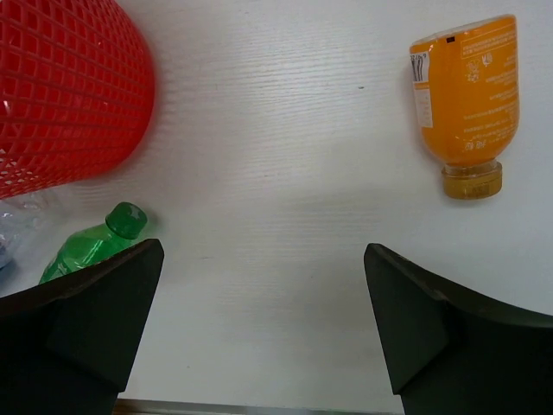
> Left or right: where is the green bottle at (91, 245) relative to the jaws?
left
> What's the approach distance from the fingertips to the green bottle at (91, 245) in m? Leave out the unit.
0.082
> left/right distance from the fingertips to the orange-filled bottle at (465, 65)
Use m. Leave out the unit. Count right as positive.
+0.122
